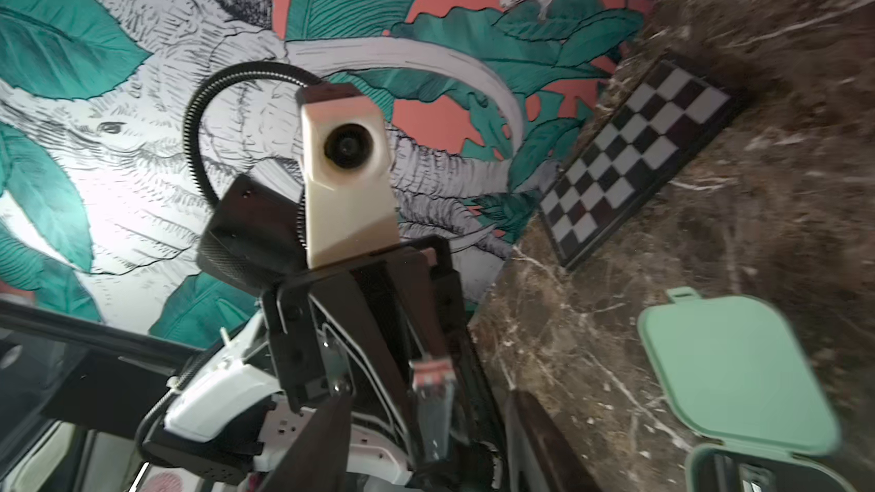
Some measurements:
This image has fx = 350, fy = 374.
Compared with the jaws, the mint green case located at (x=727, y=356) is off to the right.
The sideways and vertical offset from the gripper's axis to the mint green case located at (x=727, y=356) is 239 mm right and 132 mm down.
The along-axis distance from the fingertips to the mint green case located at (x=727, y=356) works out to 139 mm.
